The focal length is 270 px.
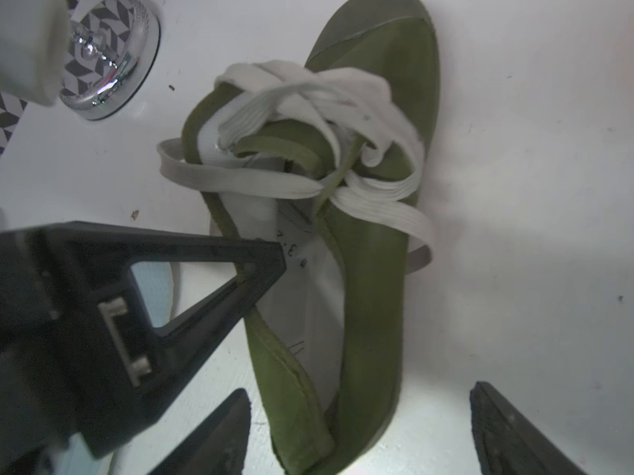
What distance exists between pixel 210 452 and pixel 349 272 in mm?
81

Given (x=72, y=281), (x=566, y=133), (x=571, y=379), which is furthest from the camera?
(x=566, y=133)

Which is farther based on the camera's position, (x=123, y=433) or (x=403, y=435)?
(x=403, y=435)

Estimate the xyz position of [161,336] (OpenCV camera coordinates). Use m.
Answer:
(-0.057, 0.035, 0.102)

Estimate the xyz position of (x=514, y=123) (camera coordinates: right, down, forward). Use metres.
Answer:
(0.120, -0.065, 0.156)

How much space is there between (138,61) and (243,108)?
280 mm

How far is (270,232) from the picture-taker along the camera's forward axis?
5.87 inches

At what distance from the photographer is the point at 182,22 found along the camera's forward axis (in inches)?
12.10

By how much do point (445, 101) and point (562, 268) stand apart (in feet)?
0.383

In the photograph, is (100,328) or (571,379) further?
(571,379)

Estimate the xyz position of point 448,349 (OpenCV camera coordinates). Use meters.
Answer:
(0.073, 0.058, 0.141)

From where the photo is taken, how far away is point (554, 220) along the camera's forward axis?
0.450ft

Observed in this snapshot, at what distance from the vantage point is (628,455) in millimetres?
106

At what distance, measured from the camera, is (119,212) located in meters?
0.268

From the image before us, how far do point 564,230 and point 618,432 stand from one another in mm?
89

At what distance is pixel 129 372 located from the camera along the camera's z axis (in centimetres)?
8.8

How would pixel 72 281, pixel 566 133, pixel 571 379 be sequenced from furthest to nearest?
pixel 566 133, pixel 571 379, pixel 72 281

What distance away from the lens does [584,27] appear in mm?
154

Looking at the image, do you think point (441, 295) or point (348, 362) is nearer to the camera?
point (348, 362)

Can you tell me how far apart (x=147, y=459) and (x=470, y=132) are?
0.304 meters

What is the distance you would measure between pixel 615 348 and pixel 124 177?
384 mm

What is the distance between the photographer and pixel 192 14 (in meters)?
0.304

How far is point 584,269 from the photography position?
5.02 inches
